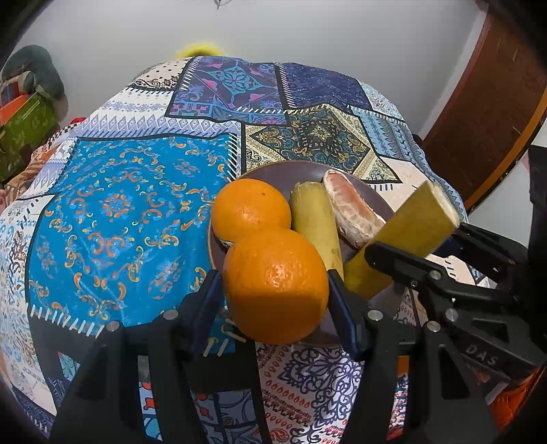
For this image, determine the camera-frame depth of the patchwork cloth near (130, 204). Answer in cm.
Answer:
16.6 centimeters
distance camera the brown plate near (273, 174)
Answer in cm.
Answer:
21.8 centimeters
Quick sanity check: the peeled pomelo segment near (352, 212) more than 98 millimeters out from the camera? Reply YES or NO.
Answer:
YES
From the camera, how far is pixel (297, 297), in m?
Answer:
0.088 meters
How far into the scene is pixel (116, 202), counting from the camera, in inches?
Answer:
6.3 inches
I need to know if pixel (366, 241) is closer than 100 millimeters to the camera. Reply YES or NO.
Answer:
NO
